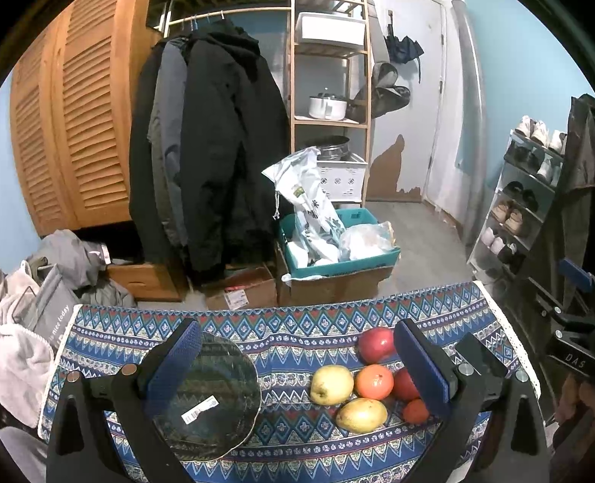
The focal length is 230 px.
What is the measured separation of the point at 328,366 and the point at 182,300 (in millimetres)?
810

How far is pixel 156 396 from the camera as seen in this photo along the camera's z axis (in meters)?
0.057

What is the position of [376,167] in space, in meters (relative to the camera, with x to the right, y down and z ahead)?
(0.611, -0.585, 1.680)

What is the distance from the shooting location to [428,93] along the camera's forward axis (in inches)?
52.50

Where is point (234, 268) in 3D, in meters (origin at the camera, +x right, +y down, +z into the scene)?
(-0.260, 0.109, 0.932)

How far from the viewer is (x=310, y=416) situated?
28.6cm

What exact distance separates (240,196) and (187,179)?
0.196 meters

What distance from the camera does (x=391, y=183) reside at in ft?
5.834

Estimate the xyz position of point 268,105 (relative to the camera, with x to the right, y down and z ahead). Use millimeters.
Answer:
(-97, -461, 686)

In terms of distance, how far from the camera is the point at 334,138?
938 millimetres

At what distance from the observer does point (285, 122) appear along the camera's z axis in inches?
29.75

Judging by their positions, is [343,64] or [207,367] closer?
[207,367]

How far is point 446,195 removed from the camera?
162.8cm

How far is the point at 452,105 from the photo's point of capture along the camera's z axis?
1.284 metres

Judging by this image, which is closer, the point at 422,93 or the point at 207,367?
the point at 207,367

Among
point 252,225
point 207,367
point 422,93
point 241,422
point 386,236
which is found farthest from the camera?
point 422,93

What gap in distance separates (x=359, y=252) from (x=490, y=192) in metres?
1.242

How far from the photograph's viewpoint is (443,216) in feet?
5.451

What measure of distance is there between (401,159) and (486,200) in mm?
757

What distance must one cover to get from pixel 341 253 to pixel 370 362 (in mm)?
388

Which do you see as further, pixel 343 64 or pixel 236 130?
pixel 343 64

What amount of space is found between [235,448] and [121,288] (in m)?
0.873

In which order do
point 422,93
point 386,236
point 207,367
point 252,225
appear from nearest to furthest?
1. point 207,367
2. point 386,236
3. point 252,225
4. point 422,93
